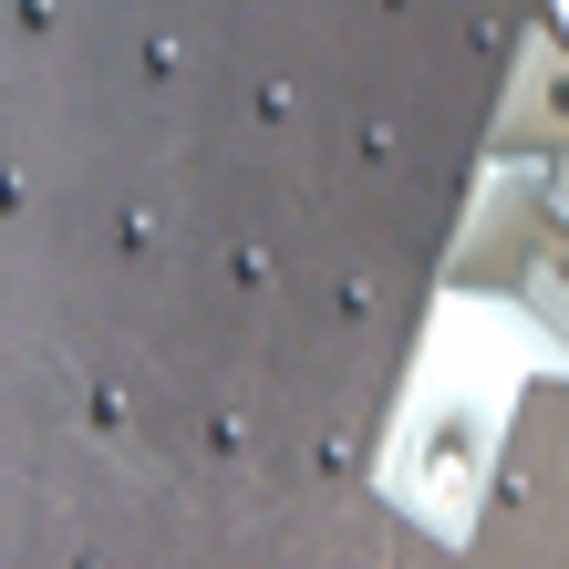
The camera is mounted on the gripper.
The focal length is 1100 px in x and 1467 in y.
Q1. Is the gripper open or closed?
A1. It can't be told from this photo, as no gripper fingers can be clearly made out.

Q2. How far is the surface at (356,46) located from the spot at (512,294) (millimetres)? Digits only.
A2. 50

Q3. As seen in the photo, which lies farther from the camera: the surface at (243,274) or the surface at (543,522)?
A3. surface at (543,522)

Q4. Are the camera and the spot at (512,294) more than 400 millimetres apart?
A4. No.

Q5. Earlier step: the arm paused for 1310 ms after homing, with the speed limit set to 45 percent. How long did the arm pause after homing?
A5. The arm paused for 1310 ms after homing.

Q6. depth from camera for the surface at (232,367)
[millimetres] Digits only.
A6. 212

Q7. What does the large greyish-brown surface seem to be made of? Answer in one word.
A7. Metal

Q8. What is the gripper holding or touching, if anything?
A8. Nothing that can be seen

